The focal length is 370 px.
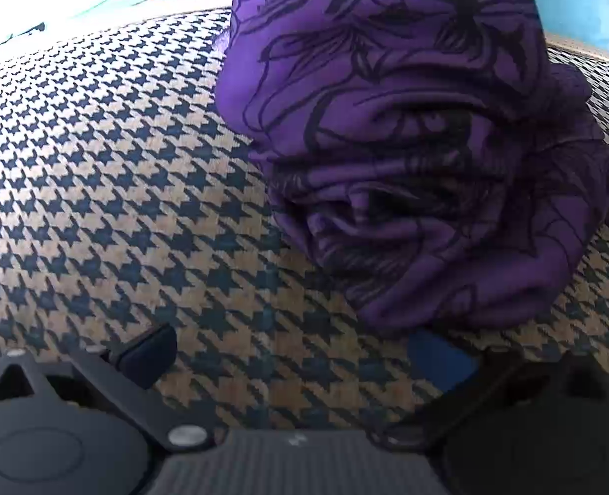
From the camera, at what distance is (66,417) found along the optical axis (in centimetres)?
5.6

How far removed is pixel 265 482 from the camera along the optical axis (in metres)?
0.049

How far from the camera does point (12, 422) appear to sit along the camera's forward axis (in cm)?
4.9

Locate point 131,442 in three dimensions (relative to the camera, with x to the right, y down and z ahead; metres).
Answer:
(-0.031, 0.035, 0.054)

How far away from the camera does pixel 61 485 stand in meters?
0.039

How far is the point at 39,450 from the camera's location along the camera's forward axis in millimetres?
45

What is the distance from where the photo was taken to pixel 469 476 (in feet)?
0.152

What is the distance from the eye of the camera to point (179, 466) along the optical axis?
0.051 metres

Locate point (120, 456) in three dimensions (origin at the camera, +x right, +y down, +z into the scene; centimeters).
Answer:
(-3.1, 3.6, 4.9)

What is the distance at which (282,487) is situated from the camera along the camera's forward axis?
0.157ft
